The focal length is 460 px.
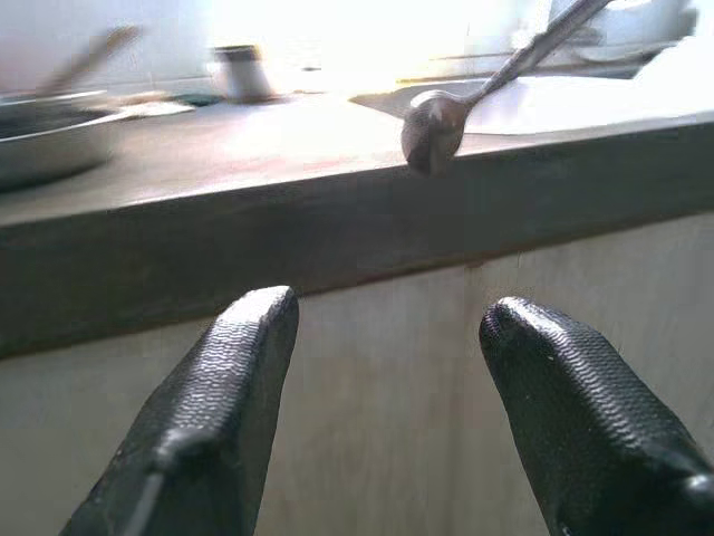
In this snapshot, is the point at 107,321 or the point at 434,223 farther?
the point at 434,223

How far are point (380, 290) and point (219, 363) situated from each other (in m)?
0.277

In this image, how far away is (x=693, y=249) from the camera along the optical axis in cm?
45.3

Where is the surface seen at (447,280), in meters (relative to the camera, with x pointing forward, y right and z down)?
(0.360, 0.070, 0.010)

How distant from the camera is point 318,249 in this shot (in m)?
0.293

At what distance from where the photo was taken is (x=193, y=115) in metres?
0.583

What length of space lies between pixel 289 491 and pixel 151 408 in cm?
40.7

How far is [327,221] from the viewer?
28.6 cm

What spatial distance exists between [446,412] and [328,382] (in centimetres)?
13.9

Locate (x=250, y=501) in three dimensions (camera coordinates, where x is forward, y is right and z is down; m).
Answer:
(0.067, -0.016, 0.035)

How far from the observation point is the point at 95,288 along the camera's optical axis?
26.0 cm

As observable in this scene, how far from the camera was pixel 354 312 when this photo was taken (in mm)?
345

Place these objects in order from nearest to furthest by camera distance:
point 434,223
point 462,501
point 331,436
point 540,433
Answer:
point 540,433
point 434,223
point 331,436
point 462,501

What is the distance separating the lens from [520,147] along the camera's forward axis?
31.2 cm

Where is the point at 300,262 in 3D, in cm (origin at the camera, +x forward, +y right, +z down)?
(29.4, -3.9, -0.3)

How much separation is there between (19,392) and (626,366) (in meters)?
0.342

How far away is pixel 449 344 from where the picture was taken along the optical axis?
1.311 feet

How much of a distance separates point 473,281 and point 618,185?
13.6cm

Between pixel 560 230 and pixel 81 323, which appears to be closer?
pixel 81 323

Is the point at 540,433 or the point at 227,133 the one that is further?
the point at 227,133

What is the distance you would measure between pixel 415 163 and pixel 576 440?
20.4 centimetres

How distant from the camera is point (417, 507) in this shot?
50.1 centimetres

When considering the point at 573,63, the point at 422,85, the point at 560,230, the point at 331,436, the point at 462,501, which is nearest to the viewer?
the point at 560,230
